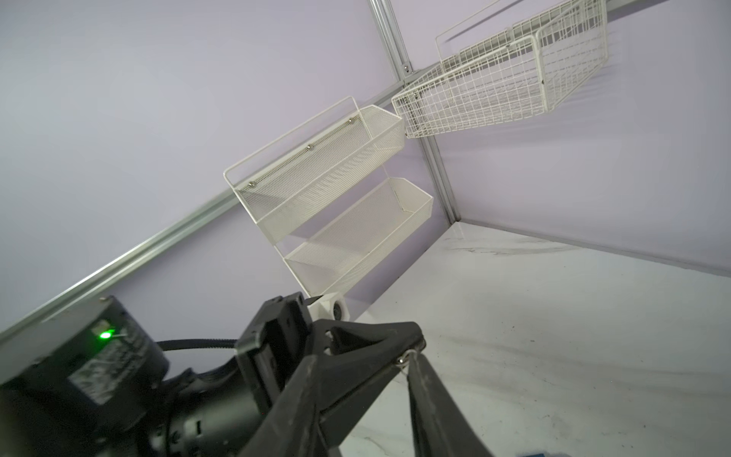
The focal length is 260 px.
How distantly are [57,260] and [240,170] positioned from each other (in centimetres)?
30.4

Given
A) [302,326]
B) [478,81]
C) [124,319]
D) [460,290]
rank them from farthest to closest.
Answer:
[460,290]
[478,81]
[302,326]
[124,319]

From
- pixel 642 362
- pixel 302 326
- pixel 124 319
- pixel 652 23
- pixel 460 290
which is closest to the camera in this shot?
pixel 124 319

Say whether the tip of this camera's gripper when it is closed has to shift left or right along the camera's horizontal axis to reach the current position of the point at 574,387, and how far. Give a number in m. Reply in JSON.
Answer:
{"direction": "right", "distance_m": 0.290}

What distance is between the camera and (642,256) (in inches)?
17.46

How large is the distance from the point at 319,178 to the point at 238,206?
0.675ft

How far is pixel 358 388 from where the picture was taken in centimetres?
14.8

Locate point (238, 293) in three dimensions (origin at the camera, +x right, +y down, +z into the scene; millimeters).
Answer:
(-259, 144, 544)

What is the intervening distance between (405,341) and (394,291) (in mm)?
513

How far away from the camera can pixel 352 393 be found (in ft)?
0.48

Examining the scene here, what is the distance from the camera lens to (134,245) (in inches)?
17.62

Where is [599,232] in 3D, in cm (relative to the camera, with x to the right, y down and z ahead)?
(46.3, 2.1, 49.8)

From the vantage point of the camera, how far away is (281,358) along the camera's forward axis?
6.03 inches

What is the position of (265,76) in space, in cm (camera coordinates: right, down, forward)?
(-19.0, -27.0, 51.1)

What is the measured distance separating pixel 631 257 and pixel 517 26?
0.42 m

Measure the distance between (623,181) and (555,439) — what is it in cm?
38.6

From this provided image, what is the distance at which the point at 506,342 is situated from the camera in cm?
43.6

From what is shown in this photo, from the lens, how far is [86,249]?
0.42 meters

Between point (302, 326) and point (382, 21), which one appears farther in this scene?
point (382, 21)

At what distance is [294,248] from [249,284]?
4.61 inches

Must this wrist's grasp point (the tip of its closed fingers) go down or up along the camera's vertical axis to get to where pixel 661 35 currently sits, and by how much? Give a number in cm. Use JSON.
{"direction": "up", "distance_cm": 26.1}

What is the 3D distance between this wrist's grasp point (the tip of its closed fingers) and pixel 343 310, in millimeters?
179

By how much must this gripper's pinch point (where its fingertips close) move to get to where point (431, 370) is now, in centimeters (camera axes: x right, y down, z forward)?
(2.4, -0.6, -1.2)

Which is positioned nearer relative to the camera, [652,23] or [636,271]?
[652,23]

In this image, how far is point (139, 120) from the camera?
0.43 metres

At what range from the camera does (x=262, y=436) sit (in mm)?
61

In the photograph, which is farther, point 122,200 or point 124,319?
point 122,200
